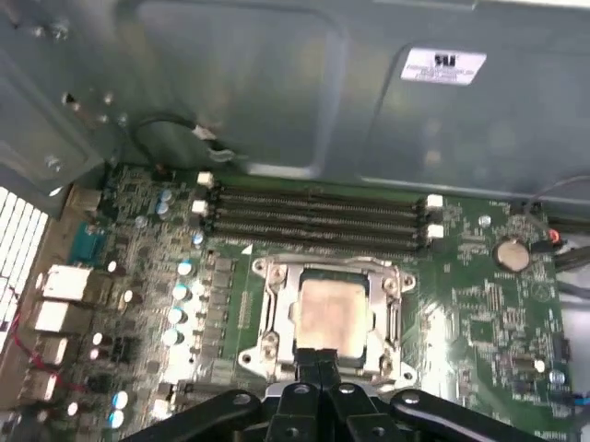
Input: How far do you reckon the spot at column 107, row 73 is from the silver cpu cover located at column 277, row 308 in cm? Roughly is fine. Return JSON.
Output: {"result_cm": 15}
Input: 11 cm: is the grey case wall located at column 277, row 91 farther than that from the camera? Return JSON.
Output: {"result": true}
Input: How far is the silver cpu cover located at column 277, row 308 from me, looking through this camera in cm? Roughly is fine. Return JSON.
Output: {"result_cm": 22}
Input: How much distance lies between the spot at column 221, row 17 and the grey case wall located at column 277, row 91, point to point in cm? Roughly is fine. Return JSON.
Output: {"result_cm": 5}
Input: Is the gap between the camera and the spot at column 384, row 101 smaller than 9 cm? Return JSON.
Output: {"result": false}
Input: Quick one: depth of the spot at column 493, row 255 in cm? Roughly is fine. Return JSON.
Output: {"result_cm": 24}
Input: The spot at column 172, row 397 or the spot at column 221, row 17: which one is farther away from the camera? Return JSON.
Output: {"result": "spot at column 172, row 397"}
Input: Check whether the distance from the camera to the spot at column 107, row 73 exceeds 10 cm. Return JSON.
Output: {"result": true}
